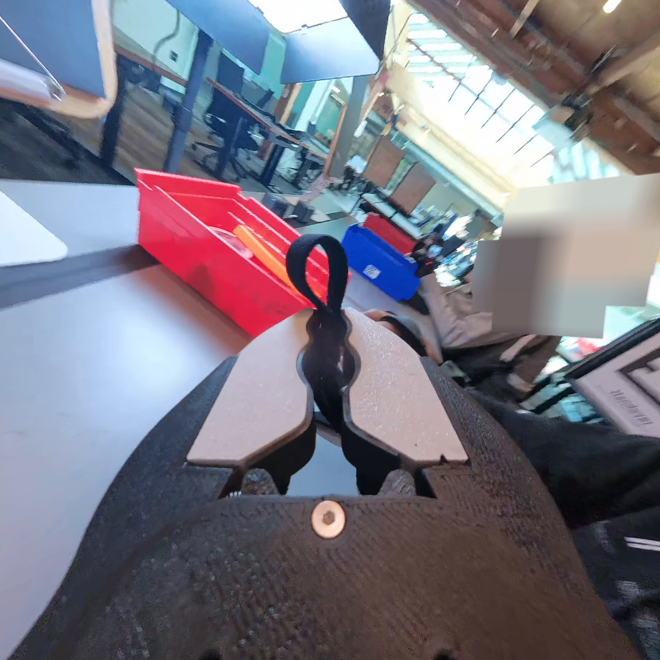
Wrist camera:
[INFO] the spot at x=87, y=72 depth (from camera) (mm): 272
[INFO] nearer of the spot at x=298, y=329 and the spot at x=597, y=3: spot at x=298, y=329
[INFO] Distance (the spot at x=87, y=72, the spot at x=91, y=418) (mm): 331
[INFO] the spot at x=91, y=418 distance from lens (mm): 226
[INFO] Distance (the spot at x=298, y=329, the spot at x=597, y=3) (mm): 5086
[INFO] depth of the spot at x=648, y=66 (mm): 2938
[INFO] the spot at x=402, y=439 depth value (mm): 68
[INFO] the spot at x=606, y=68 depth value (mm): 3203
